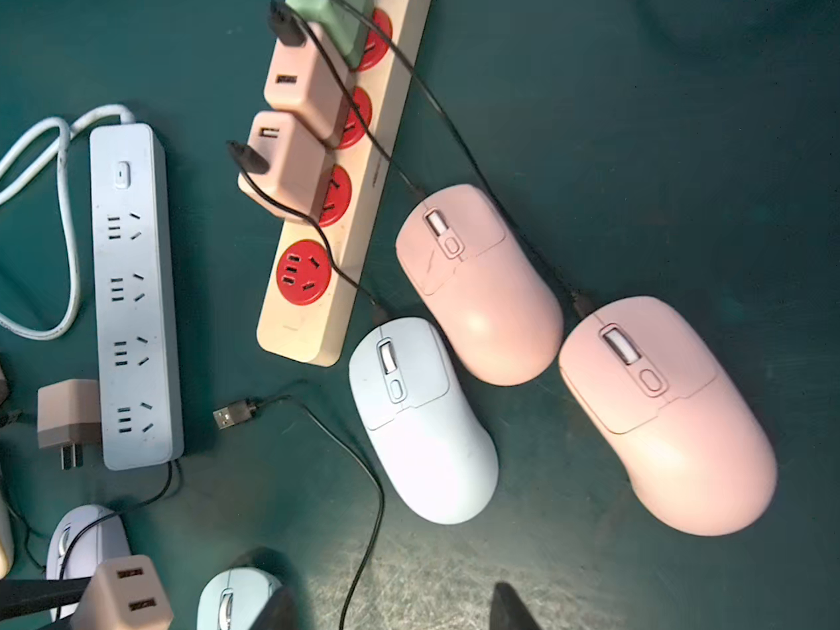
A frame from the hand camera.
Input: Can I get the width of the pale blue mouse near <425, 426>? Roughly is fine.
Output: About 56 mm.
Input: Work out whether the pale blue mouse near <425, 426> or the beige power strip near <346, 198> is the more distant one.
Output: the beige power strip
